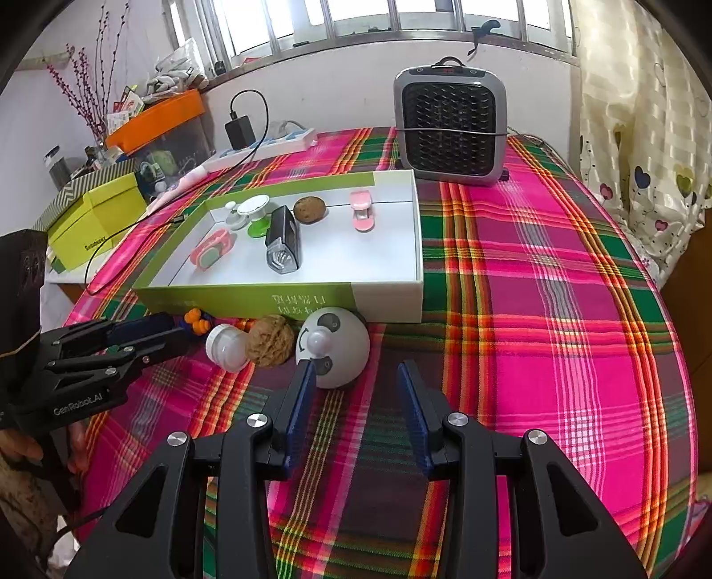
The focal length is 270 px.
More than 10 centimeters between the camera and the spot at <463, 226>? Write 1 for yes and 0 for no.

1

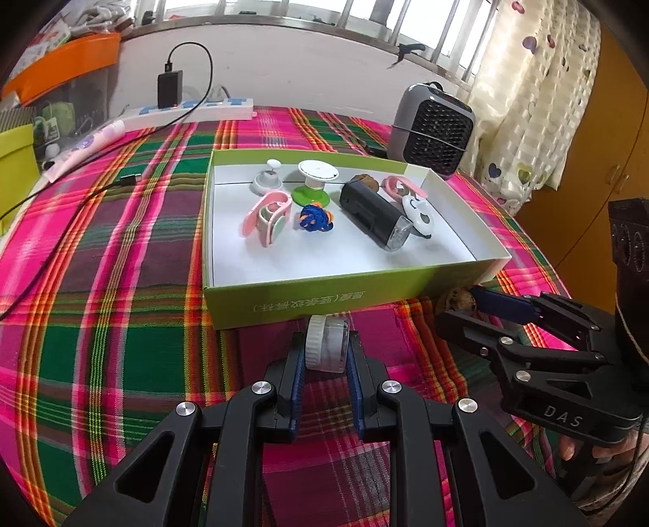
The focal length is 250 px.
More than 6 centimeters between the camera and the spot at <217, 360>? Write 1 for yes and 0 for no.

1

